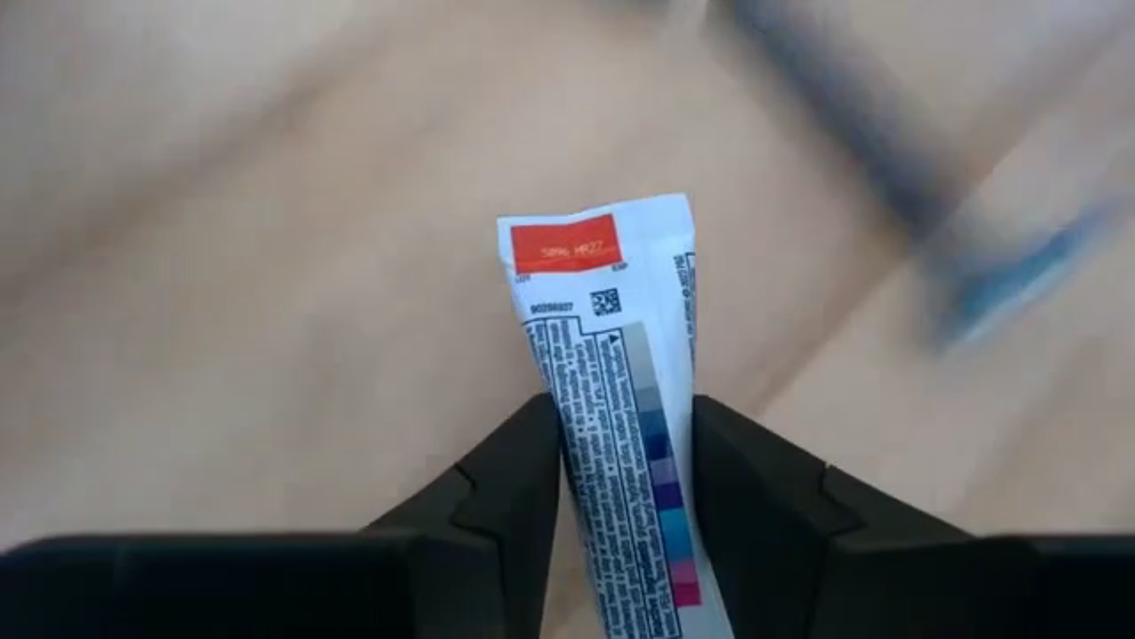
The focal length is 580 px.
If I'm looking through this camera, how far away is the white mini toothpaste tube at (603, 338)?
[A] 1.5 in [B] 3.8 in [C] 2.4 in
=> B
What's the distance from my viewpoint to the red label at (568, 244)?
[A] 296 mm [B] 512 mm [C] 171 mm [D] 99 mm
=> D
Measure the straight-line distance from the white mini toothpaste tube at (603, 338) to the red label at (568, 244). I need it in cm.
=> 1.7 cm.
